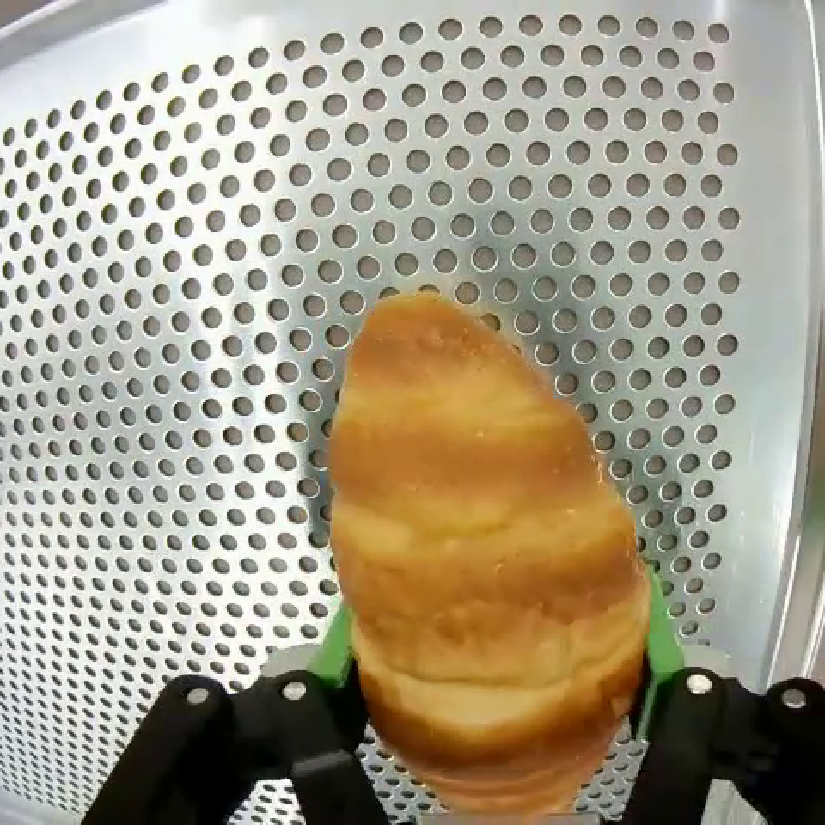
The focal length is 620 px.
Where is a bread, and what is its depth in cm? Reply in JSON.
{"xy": [492, 576], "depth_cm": 9.5}
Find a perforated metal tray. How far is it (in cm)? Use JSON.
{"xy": [195, 184], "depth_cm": 11.7}
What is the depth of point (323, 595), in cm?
15.0
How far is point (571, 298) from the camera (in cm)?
12.7
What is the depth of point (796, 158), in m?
0.12
